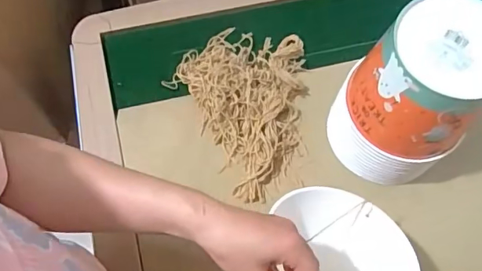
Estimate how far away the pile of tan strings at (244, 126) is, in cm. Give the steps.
Edges: (234, 27), (235, 198)
True size: about 25.7 cm
Size in the image = sqrt((235 - 234)^2 + (198 - 27)^2) = 171 px
Focal length: about 450 px
Depth = focal length * true size / size in the image = 450 * 25.7 / 171 = 67.6 cm
